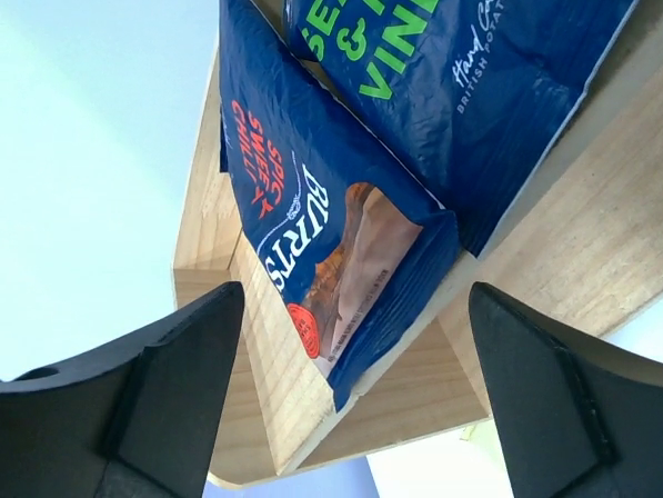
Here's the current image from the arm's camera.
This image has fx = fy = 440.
Right now, the bag near x=351, y=239 is three centimetres from the gripper tips.
